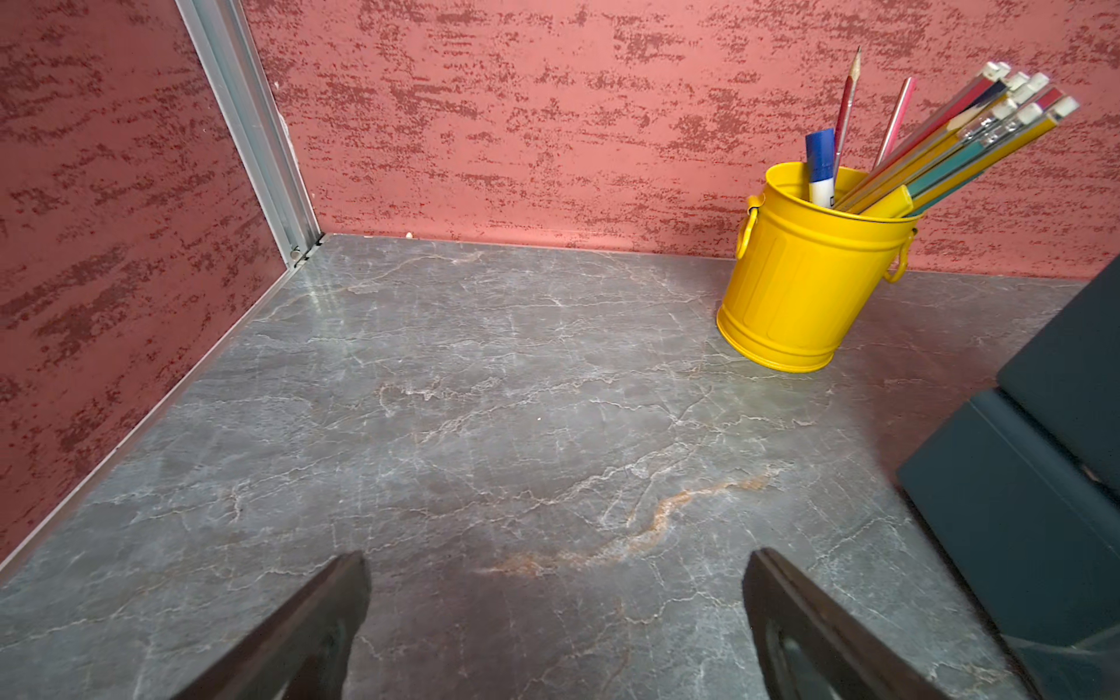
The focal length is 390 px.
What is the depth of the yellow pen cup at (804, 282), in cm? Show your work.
True size ≈ 11.3 cm
Edges: (766, 366), (837, 211)
Size in pixels = √((837 - 766)² + (366 - 211)²) = 170 px
Depth = focal length · true size / size in pixels = 390 · 11.3 / 170 = 25.9 cm
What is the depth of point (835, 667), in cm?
6.7
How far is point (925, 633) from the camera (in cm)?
18.1
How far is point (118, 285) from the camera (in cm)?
27.6
